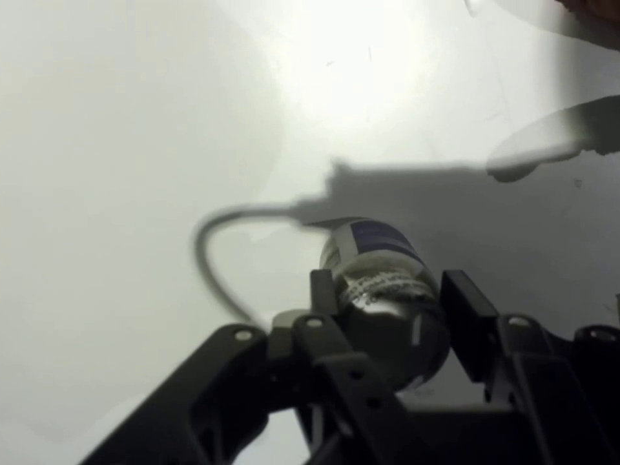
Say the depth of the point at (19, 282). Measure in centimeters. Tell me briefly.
The point at (19, 282) is at a depth of 28.6 cm.
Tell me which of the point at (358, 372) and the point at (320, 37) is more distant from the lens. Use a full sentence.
Between the point at (358, 372) and the point at (320, 37), the object deeper in the scene is the point at (320, 37).
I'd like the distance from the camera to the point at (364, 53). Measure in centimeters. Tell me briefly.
The depth of the point at (364, 53) is 22.3 cm.
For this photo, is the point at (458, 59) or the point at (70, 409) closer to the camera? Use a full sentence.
Weighing the point at (458, 59) against the point at (70, 409) for camera distance, the nearer is the point at (458, 59).
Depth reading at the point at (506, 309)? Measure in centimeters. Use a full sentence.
Judging by eye, the point at (506, 309) is 23.7 cm from the camera.
